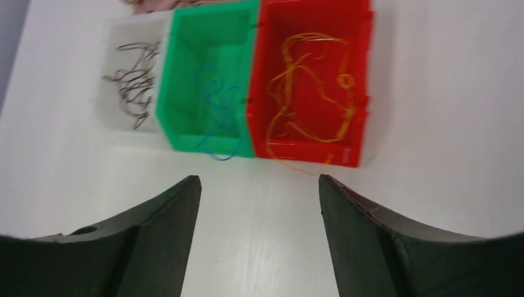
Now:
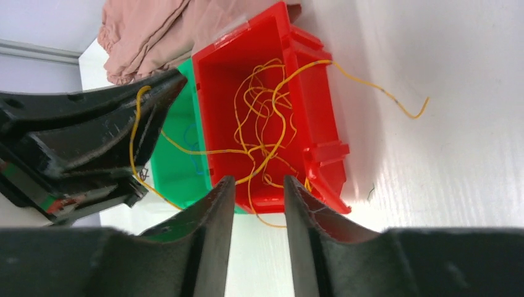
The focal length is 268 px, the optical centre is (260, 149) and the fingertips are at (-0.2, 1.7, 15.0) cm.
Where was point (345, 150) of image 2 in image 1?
[366, 116]
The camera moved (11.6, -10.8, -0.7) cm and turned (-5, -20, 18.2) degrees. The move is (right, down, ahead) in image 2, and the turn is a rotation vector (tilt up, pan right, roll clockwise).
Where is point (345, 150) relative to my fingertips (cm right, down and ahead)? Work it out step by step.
Same point in image 1: (366, 116)
Lens distortion: small
With the camera's turn undone = (366, 116) rotated by (5, 20, -18.2) degrees = (474, 24)
Shift in x = 474 − 345 = 129 px
Pixels from centre = 474 − 260 = 214 px
Depth = (focal length × move right − pixels from centre × move ahead) / shift = (268 × 11.6 − 214 × (-0.7)) / 129 = (3108.8 − (-149.8)) / 129 = 3258.6 / 129 = 25.3 cm
Right of the camera = (x − centre x) × depth / focal length = (345 − 260) × 25.3 / 268 = 8.0 cm
Down from the camera = (y − centre y) × depth / focal length = (150 − 149) × 25.3 / 268 = 0.1 cm
From the fingertips = (right, down, depth) − fingertips = (8.0, 0.1, 25.3) − (-0.2, 1.7, 15.0) = (8.2, -1.6, 10.3) cm
Would closing now pinch that exact spot? no
